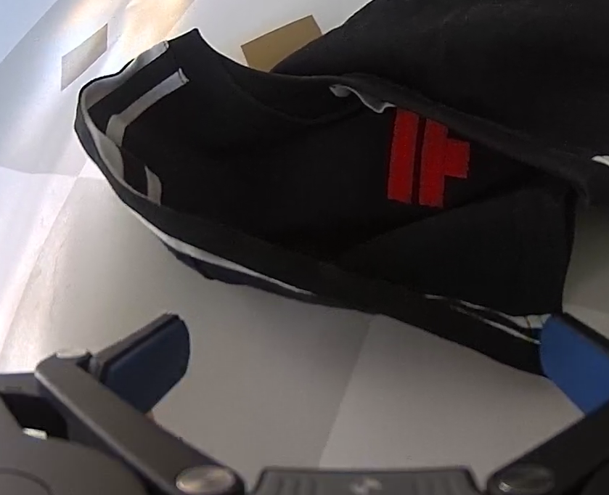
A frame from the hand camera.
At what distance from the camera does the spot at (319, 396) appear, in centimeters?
18.2 centimeters.

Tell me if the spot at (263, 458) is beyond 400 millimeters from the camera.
No.

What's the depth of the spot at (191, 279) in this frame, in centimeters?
21.2 centimeters.

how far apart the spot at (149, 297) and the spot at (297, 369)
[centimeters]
6.8 centimeters.

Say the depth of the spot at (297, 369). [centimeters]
18.8 centimeters.

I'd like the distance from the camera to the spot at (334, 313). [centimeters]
19.6 centimeters.

